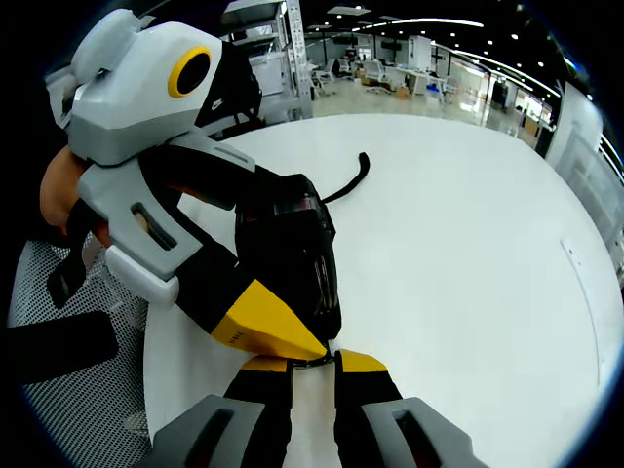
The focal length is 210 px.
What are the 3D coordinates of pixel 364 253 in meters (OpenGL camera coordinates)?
(0.042, -0.005, -0.176)

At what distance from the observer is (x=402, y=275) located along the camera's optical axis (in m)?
0.158

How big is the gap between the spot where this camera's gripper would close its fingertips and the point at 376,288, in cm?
6.1

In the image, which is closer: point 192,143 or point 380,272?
point 192,143

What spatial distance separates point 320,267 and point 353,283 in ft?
0.231

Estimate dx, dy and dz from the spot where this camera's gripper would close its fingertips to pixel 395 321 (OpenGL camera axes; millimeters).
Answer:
(54, 8, -11)

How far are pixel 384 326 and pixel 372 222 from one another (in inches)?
4.02

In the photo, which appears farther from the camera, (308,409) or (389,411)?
(308,409)

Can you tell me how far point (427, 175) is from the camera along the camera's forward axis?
239 mm

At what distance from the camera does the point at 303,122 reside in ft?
1.345

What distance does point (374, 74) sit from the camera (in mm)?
2926

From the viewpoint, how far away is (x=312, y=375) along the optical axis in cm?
12.0

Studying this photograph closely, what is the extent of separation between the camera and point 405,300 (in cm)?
14.5

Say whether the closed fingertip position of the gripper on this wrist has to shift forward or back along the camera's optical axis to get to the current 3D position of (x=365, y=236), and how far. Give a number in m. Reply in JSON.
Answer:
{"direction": "forward", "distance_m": 0.062}

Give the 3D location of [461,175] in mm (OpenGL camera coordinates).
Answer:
(218, 109, -238)

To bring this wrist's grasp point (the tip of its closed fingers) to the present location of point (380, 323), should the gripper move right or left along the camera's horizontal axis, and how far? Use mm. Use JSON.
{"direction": "right", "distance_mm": 43}

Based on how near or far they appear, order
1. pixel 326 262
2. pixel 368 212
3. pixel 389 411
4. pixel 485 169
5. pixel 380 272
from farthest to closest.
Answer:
pixel 485 169 > pixel 368 212 > pixel 380 272 > pixel 326 262 > pixel 389 411

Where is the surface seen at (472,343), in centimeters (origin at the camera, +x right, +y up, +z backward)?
(12.1, -7.4, -11.2)

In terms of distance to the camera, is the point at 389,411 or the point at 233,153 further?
the point at 233,153

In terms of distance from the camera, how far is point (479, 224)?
180mm

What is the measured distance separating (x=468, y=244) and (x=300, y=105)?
1.117m

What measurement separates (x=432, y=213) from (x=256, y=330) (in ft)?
0.679

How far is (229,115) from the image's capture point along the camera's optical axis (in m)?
0.825

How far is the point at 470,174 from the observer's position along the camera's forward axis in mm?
239

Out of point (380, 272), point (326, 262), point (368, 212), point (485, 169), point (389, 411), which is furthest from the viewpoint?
point (485, 169)

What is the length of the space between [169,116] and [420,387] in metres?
0.236

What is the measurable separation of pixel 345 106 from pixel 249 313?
320.4cm
